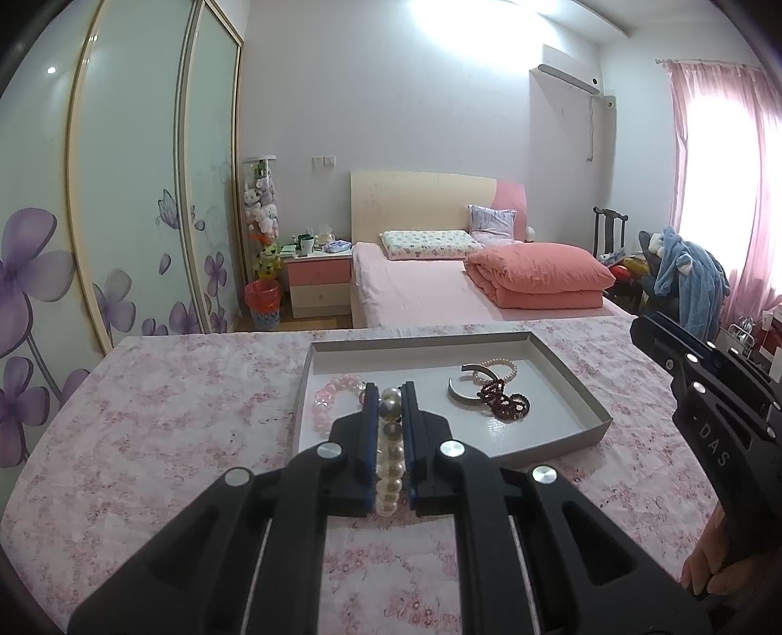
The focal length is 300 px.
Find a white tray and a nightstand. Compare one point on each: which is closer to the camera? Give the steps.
White tray: pixel (566, 419), depth: about 30.0 cm
Nightstand: pixel (318, 279), depth: about 201.9 cm
Compare the depths: 30.0 < 201.9
Closer: white tray
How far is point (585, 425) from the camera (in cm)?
28.5
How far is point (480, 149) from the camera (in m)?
2.115
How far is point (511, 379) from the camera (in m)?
0.374
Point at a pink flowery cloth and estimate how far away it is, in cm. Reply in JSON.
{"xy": [169, 413], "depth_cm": 28.7}
